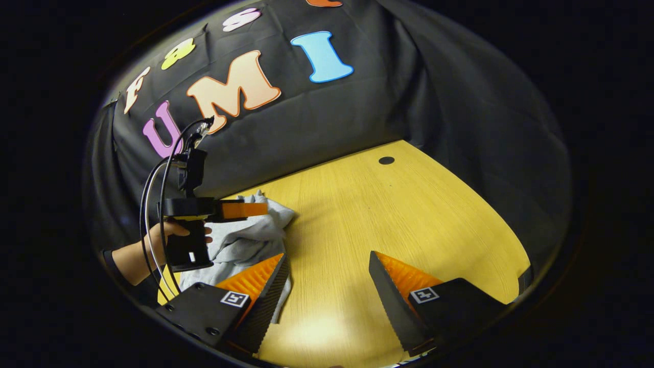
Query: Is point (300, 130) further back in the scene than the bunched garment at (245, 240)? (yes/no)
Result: yes
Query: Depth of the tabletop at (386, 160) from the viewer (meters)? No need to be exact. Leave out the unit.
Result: 0.52
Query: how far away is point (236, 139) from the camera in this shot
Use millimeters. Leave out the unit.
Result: 581
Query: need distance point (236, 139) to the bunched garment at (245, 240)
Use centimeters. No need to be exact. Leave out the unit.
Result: 49
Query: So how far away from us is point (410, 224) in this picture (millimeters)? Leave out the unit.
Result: 290
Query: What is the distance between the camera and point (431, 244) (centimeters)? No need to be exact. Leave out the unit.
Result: 23
